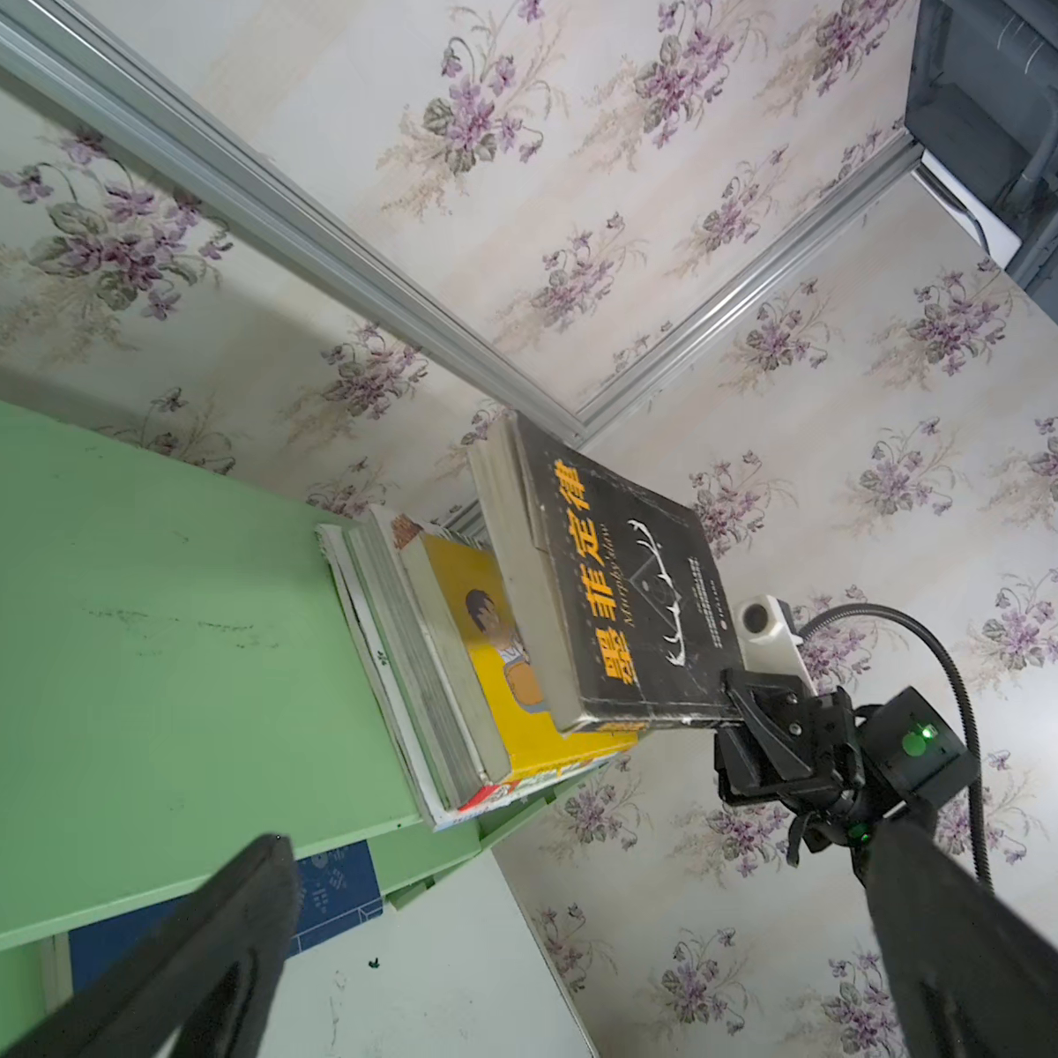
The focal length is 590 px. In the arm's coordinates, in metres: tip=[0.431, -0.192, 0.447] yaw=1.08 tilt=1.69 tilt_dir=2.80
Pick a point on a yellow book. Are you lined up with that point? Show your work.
Yellow book: at (468, 575)
Where the gripper would land if it went straight down: below the image
Error right in the image: about -0.005 m
Error up in the image: about 0.283 m
Image right, in the arm's axes = (cos(yaw), sin(yaw)) = (cos(1.08), sin(1.08)) = (0.471, 0.882)
Image up, in the arm's axes = (-sin(yaw), cos(yaw)) = (-0.882, 0.471)
Move = error right * image right + error up * image up = -0.005 * (0.471, 0.882) + 0.283 * (-0.882, 0.471) = (-0.252, 0.129) m
Goal = tip + move = (0.431, -0.192) + (-0.252, 0.129) = (0.179, -0.063) m
Distance to move = sqrt((-0.252)^2 + 0.129^2) = 0.283 m
Lined up (within 0.02 m)? 0.283 >= 0.02, so no
